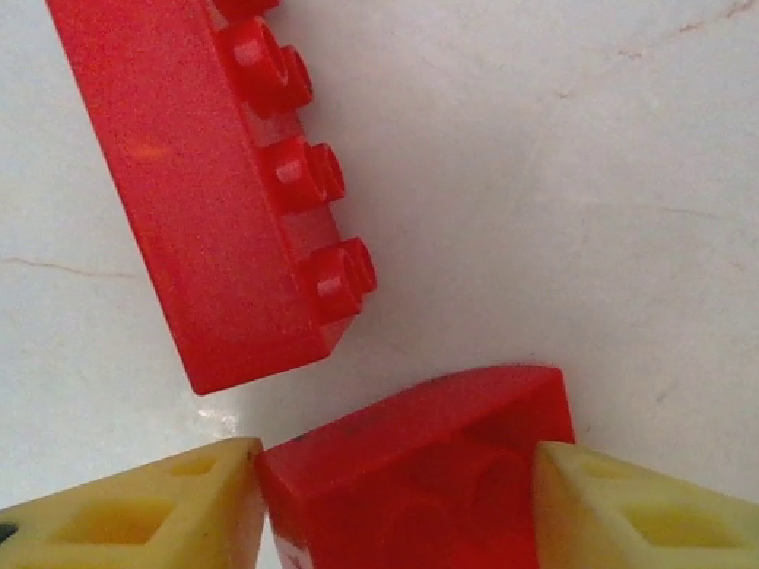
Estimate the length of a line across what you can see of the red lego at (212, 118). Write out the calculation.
Real span ≈ 3.2 cm
Edge pixels: (107, 159), (309, 82)
Apparent span = √((309 − 107)² + (159 − 82)²) = 216 px
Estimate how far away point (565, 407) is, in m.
0.093
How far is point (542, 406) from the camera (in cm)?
9.0
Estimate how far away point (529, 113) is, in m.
0.096
